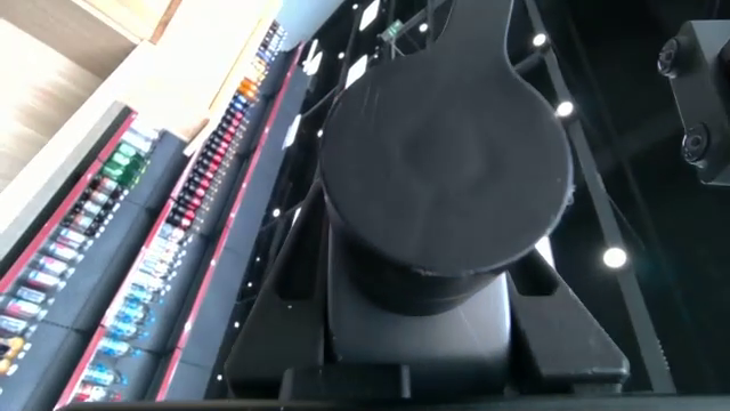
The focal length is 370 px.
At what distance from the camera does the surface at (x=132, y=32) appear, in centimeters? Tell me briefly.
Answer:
The surface at (x=132, y=32) sits 71.7 centimeters from the camera.
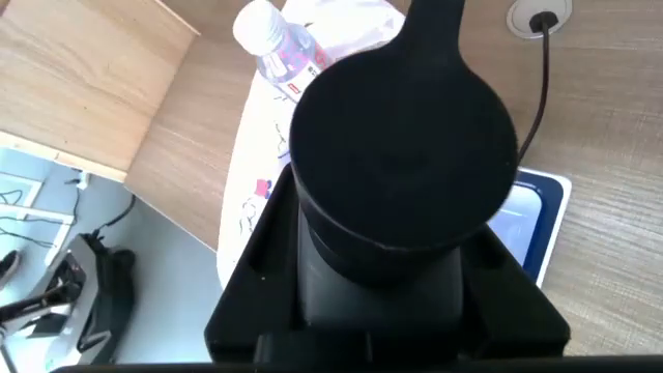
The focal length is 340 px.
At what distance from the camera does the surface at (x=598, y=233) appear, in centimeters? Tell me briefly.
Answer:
The surface at (x=598, y=233) sits 27.5 centimeters from the camera.
